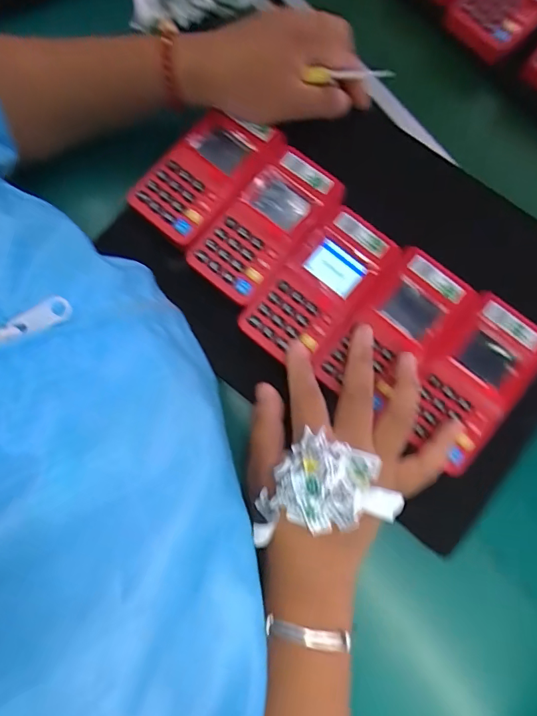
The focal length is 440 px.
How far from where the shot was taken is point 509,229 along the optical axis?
363 mm

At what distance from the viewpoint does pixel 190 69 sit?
334mm

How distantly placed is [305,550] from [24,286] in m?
0.20

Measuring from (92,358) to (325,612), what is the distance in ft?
0.60

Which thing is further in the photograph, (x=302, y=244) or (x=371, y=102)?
(x=371, y=102)

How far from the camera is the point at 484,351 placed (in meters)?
0.31

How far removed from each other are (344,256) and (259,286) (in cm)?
6.7

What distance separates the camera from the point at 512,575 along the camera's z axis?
0.33m

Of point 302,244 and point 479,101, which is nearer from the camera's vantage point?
point 302,244

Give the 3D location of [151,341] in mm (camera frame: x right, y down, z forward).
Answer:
(-61, -8, 232)

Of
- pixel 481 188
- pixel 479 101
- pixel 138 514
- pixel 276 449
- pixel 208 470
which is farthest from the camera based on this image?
pixel 479 101

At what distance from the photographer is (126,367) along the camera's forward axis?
21.6cm

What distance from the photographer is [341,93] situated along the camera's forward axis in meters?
0.34

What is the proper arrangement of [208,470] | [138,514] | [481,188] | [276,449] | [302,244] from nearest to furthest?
[138,514]
[208,470]
[276,449]
[302,244]
[481,188]

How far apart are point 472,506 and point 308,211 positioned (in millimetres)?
239

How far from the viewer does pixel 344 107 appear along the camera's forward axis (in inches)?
13.71

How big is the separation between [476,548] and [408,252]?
0.743ft

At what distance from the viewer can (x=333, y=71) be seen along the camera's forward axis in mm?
328

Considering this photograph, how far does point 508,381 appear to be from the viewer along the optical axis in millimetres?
305

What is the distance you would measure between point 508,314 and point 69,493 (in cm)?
29.2

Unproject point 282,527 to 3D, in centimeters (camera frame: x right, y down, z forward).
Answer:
(0.8, 9.7, 25.4)

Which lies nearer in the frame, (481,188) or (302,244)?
(302,244)

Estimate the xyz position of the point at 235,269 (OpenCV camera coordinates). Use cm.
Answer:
(-2.4, -6.5, 32.6)
